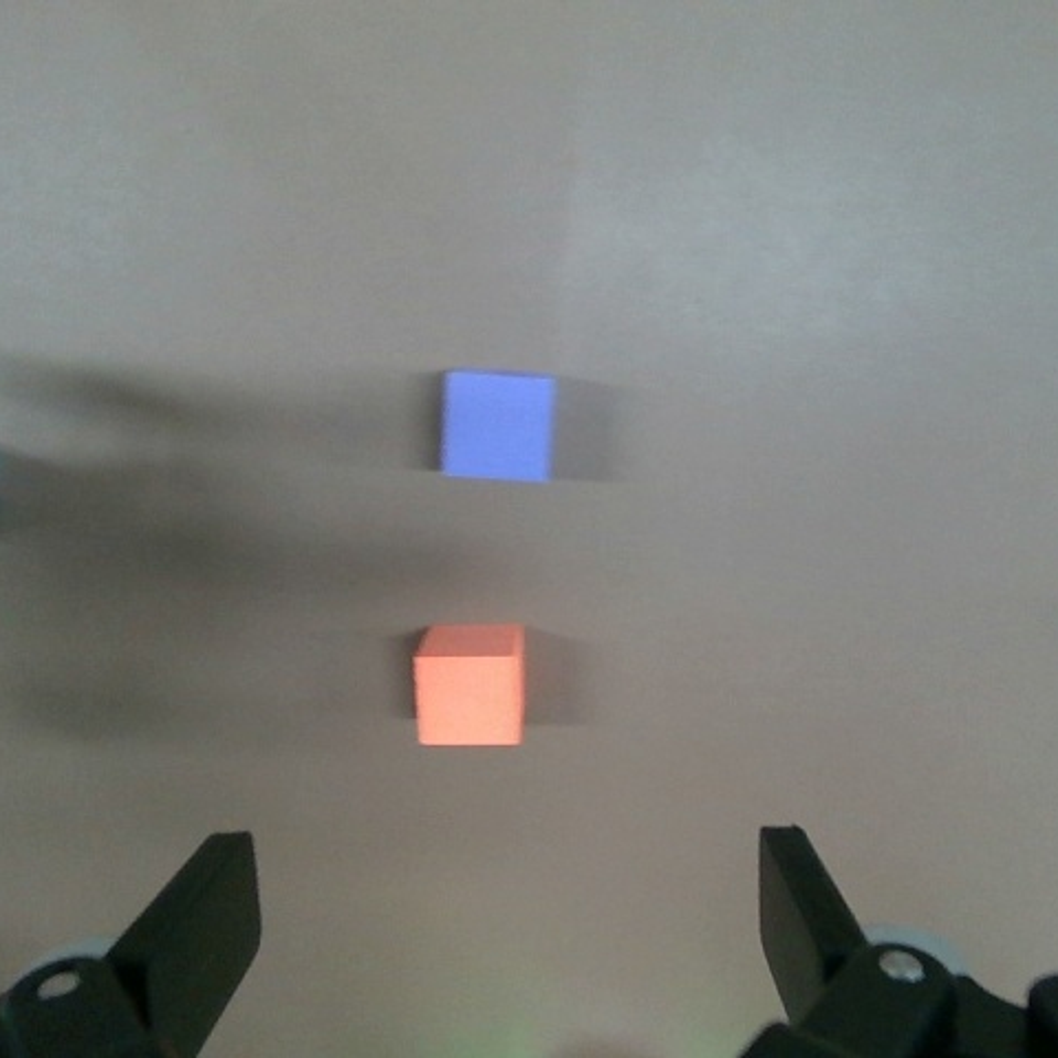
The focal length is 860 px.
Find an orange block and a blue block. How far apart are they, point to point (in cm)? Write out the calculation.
Orange block: pixel (468, 666), depth ≈ 52.7 cm
Blue block: pixel (499, 413), depth ≈ 48.4 cm
Gap in the image plane ≈ 15.2 cm
Depth gap = 52.7 - 48.4 = 4.3 cm
Total distance = √(gap in the image plane² + depth gap²) = √(15.2² + 4.3²) = 15.8 cm
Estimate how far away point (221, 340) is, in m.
0.537
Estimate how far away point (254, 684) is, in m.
0.597
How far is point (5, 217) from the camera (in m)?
0.518
